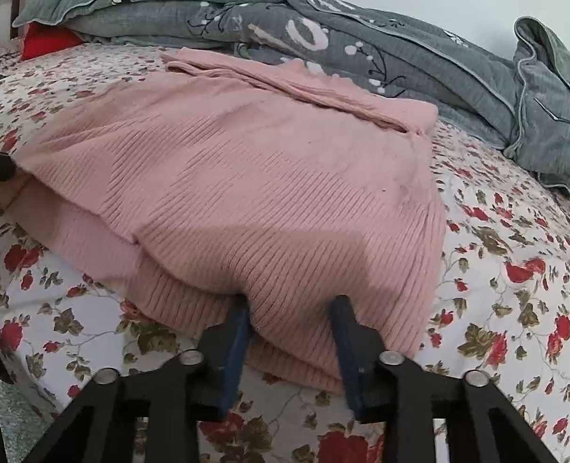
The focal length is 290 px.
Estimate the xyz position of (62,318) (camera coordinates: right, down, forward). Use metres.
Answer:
(-0.118, 0.046, 0.115)

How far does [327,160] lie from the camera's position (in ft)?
0.60

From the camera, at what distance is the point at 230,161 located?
16.2 centimetres

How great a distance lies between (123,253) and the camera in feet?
0.42

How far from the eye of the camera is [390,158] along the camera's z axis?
8.19 inches

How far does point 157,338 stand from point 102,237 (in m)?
0.06

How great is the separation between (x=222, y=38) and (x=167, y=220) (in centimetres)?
60.0

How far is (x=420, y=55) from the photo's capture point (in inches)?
16.57

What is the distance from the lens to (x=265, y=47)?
0.52 meters

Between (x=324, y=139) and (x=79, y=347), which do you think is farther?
(x=324, y=139)

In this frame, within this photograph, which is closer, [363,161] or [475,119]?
[363,161]

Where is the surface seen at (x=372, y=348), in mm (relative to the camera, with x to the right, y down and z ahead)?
(27, 37, 83)

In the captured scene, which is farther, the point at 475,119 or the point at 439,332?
the point at 475,119

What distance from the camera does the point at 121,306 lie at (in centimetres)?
12.4

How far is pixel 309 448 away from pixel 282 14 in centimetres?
64.4

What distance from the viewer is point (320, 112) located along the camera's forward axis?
288mm

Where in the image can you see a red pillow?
(47,41)

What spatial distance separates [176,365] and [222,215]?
7.5 cm
